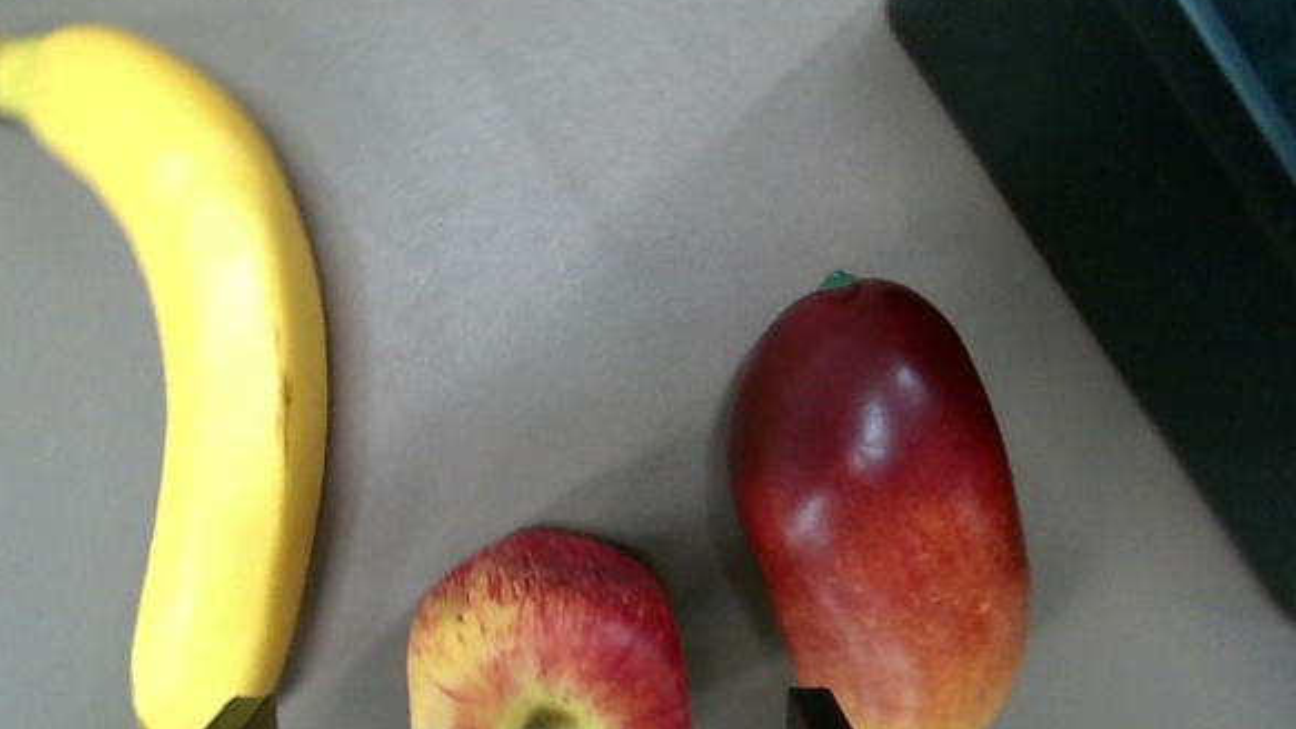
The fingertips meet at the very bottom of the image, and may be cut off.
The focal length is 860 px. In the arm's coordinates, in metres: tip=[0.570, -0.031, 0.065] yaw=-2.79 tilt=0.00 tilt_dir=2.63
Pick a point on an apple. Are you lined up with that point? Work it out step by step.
Apple: pixel (545, 694)
Spot straight below the gripper: (542, 674)
Gap right in the image ≈ 0.001 m
Gap up in the image ≈ -0.004 m
Image right, in the arm's axes = (cos(yaw), sin(yaw)) = (cos(-2.79), sin(-2.79)) = (-0.939, -0.344)
Image up, in the arm's axes = (-sin(yaw), cos(yaw)) = (0.344, -0.939)
Move = gap right × image right + gap up × image up = 0.001 × (-0.939, -0.344) + (-0.004) × (0.344, -0.939) = (-0.002, 0.003) m
Target = tip + move = (0.570, -0.031) + (-0.002, 0.003) = (0.568, -0.028) m
Length of the move = √((-0.002)² + 0.003²) = 0.004 m
Lined up (within 0.02 m)? 0.004 < 0.02, so yes
